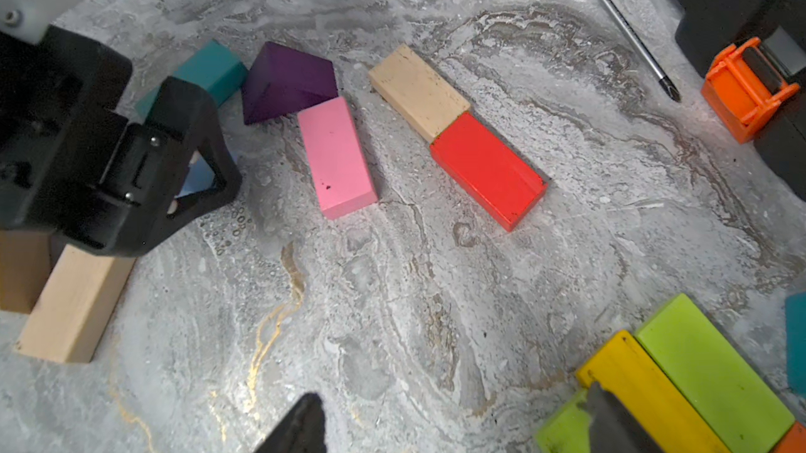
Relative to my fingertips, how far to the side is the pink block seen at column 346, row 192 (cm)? left 6.0 centimeters
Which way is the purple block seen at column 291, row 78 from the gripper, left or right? left
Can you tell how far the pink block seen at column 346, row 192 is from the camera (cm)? about 21.8 centimeters
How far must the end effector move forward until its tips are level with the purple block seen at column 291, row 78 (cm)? about 17.3 centimeters
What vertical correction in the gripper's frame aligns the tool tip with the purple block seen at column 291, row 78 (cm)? up 2.8 centimeters
